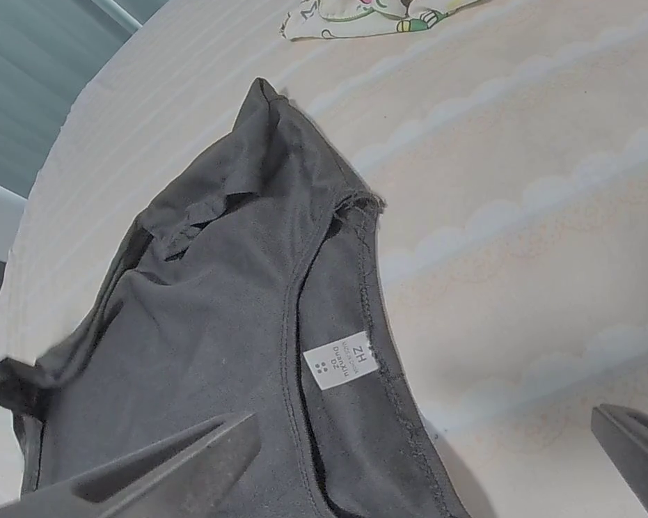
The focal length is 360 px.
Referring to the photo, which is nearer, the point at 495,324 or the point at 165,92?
the point at 495,324

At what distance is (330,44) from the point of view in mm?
297

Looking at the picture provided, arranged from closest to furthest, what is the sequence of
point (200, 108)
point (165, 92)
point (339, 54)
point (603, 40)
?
point (603, 40) < point (339, 54) < point (200, 108) < point (165, 92)

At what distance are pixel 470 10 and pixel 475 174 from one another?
0.15m

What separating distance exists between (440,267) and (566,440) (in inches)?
3.78

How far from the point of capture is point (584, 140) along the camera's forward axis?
0.14m

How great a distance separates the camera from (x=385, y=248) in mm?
191

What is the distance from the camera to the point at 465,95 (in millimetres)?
192

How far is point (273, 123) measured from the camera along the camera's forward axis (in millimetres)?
266

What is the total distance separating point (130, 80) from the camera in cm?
74.5

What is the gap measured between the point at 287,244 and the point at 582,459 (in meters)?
0.19

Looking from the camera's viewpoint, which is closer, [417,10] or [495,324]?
[495,324]

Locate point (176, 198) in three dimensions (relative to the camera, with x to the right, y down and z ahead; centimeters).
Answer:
(-13.0, -5.0, 31.2)

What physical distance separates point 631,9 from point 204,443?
297 millimetres

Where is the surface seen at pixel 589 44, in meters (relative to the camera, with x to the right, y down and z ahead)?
(0.149, -0.127, 0.151)

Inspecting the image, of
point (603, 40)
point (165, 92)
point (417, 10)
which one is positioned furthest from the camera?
point (165, 92)

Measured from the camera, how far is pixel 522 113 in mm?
166

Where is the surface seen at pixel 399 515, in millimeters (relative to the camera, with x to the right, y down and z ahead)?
(27, 112, 136)

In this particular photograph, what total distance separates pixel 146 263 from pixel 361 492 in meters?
0.27

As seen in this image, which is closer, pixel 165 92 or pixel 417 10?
pixel 417 10

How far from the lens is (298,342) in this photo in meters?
0.20

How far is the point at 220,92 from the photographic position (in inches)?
15.56

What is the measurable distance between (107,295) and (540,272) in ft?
1.25
